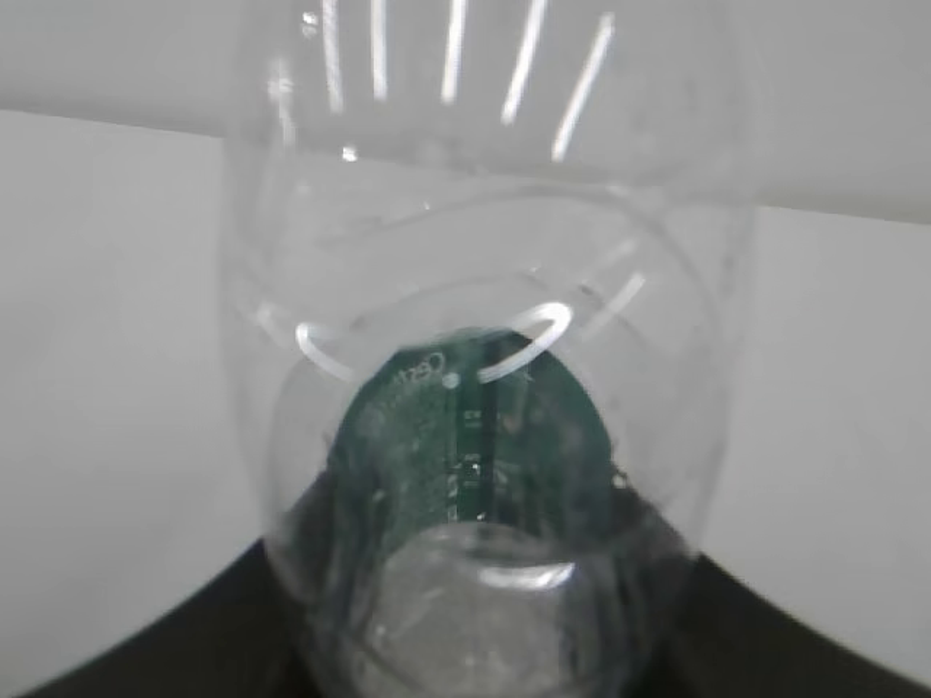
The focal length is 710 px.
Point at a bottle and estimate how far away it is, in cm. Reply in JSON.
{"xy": [486, 243], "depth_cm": 33.0}
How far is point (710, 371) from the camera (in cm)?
25.3
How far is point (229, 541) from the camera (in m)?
0.195
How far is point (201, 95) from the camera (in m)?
0.403
